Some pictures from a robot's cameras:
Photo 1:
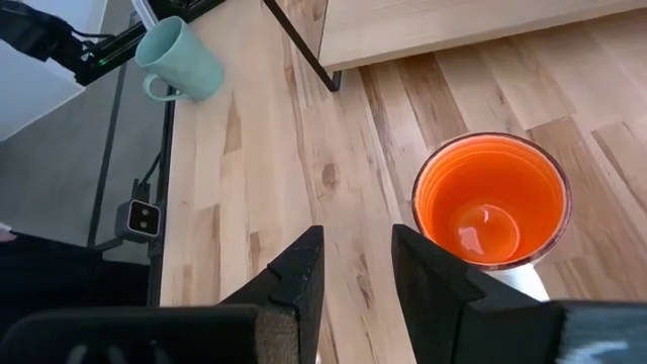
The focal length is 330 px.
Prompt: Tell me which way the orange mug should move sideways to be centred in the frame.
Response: left

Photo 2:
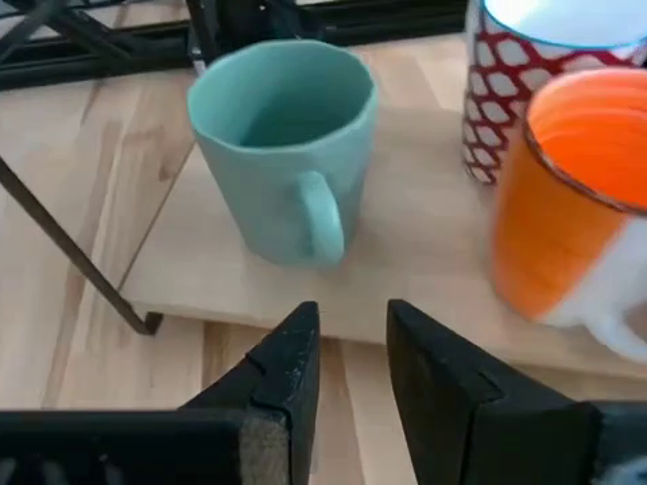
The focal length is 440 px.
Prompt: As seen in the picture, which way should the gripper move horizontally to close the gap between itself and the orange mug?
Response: right

